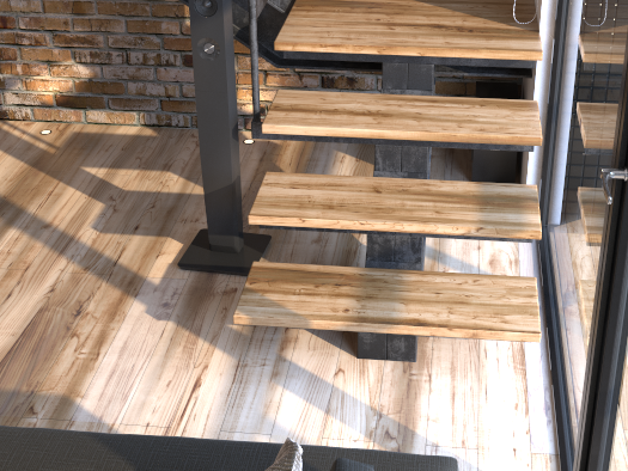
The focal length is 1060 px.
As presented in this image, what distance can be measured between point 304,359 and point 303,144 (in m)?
1.54

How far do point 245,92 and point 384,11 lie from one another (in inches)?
39.2

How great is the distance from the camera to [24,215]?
4.03 m

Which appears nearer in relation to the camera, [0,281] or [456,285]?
[456,285]

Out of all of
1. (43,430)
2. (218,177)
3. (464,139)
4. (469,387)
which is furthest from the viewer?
(218,177)

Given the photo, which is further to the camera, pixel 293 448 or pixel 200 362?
pixel 200 362

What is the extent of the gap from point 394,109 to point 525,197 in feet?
1.72

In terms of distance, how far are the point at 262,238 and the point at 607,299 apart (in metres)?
1.83

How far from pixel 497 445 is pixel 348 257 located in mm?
1059

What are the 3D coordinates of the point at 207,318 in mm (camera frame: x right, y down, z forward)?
(-337, 263, 3409)

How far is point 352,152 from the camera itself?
176 inches

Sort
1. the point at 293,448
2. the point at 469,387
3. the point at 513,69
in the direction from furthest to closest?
1. the point at 513,69
2. the point at 469,387
3. the point at 293,448

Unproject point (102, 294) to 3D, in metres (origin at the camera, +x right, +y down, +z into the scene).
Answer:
(-0.70, 0.19, 3.54)

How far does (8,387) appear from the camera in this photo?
10.2 feet

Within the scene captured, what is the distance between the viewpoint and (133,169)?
436 cm

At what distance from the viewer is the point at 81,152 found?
14.8 feet

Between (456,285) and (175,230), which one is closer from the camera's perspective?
(456,285)

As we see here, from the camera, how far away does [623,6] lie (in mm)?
2141

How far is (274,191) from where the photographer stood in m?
3.36

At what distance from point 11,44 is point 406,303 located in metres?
2.40

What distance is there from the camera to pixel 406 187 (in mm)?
3373

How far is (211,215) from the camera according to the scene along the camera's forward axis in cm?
364

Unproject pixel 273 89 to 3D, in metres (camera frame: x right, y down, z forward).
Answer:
(-0.17, -0.63, 4.56)
